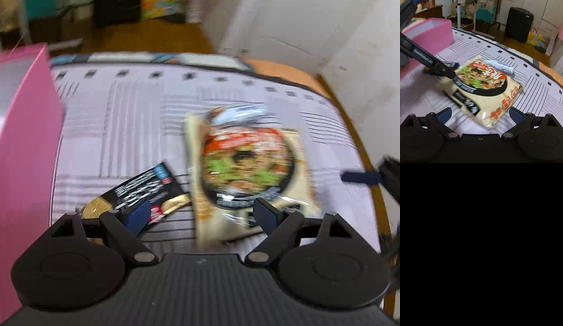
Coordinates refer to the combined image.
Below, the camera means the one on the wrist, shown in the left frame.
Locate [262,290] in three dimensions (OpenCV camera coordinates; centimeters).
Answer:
(1.8, 3.7, 4.6)

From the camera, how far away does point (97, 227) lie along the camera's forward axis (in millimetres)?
81

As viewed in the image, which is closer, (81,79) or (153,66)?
(81,79)

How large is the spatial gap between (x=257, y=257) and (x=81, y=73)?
33.3 centimetres

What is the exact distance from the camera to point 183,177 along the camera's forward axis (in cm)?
21.8

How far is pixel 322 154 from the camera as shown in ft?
1.00

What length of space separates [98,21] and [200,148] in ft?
4.52

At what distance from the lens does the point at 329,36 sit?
1.00m

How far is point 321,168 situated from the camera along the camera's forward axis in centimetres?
28.8

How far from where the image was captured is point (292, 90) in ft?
1.21

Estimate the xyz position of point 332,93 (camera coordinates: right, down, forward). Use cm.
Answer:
(114.2, -58.5, 131.5)

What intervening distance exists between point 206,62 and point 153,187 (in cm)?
27.5

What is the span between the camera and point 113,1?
835 mm

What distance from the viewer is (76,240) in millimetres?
62

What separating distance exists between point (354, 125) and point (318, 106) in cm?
126.4

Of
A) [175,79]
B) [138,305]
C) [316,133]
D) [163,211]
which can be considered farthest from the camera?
[316,133]

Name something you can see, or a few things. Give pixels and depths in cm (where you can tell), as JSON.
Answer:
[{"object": "pink box", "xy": [23, 151]}, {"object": "striped bedspread", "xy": [124, 130], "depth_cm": 22.5}, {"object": "dark biscuit pack", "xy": [142, 192], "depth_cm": 18.3}]
